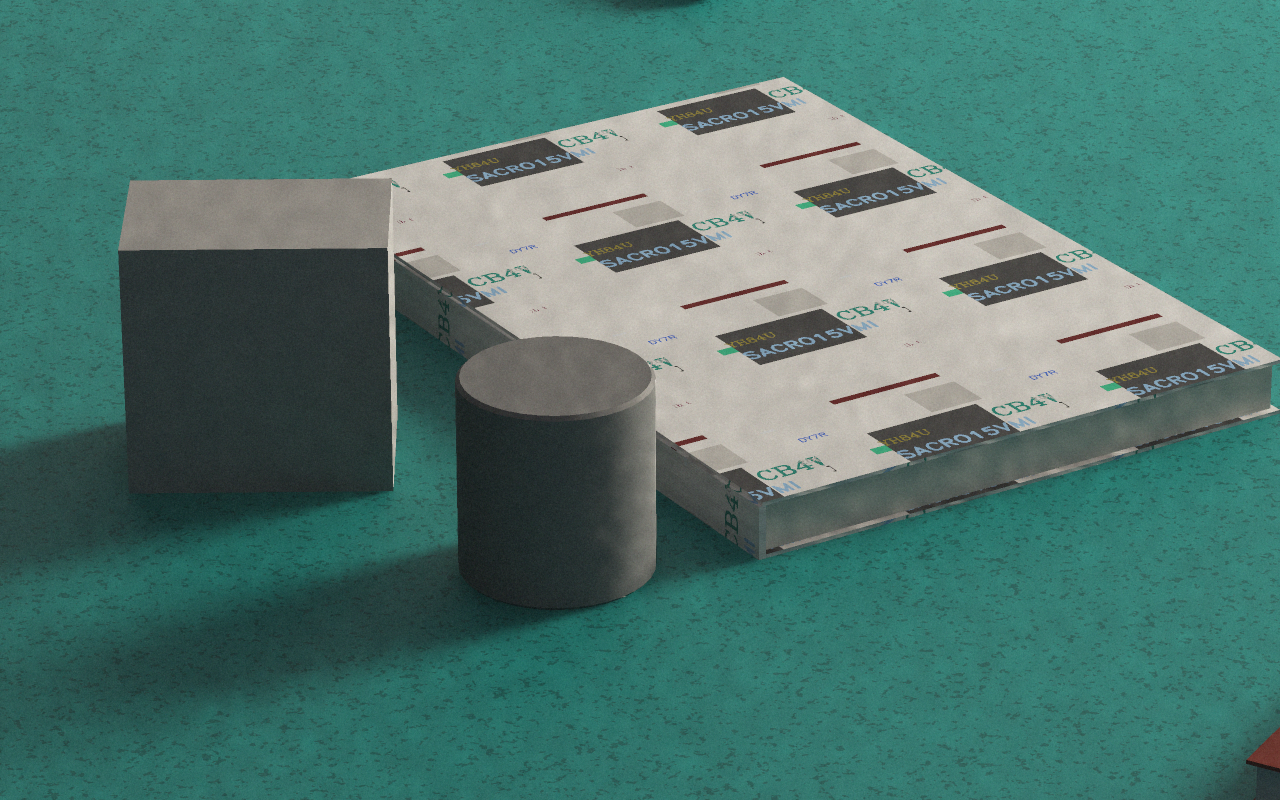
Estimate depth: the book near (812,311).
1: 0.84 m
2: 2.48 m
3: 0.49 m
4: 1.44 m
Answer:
4: 1.44 m
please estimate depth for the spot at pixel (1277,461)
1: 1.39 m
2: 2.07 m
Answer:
1: 1.39 m
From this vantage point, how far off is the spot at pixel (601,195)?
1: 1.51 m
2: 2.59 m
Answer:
1: 1.51 m
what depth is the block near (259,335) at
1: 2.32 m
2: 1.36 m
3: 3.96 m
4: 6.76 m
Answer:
2: 1.36 m
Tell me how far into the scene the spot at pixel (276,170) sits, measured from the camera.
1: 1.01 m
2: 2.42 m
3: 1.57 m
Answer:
3: 1.57 m
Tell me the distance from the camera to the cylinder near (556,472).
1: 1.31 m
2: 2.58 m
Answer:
1: 1.31 m
